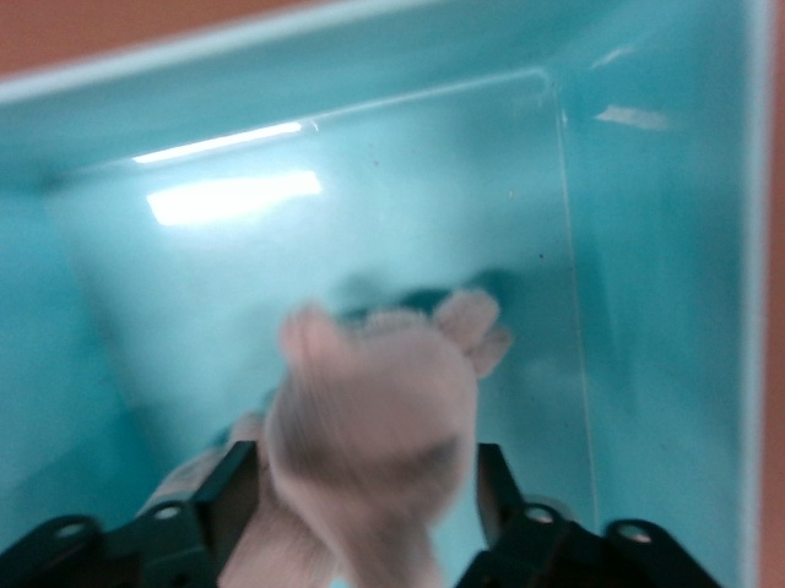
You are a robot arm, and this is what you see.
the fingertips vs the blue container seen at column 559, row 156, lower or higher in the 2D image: Lower.
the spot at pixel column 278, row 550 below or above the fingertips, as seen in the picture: Below.
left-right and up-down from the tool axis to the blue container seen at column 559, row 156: Right 0.08 m, then up 0.12 m.
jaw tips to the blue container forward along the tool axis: 0.05 m.
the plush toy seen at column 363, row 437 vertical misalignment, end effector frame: Up 0.02 m.
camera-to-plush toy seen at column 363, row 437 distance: 0.15 m.
